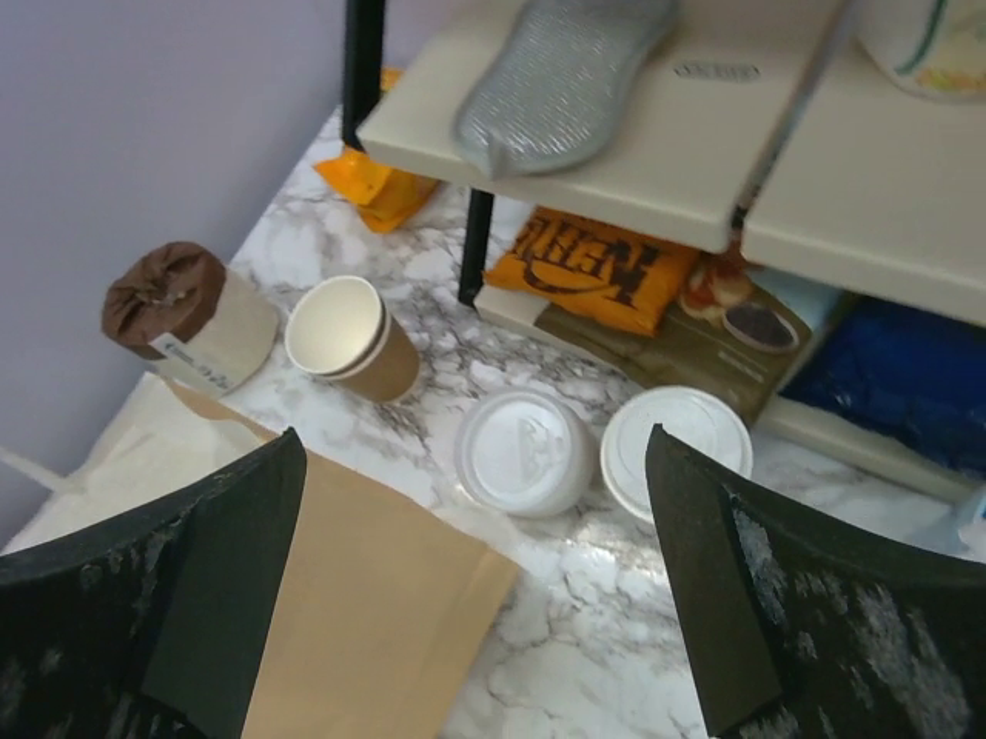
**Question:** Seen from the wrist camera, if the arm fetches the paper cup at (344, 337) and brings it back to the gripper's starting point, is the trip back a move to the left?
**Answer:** no

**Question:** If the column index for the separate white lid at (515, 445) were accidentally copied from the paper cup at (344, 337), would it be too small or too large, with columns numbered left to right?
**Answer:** too small

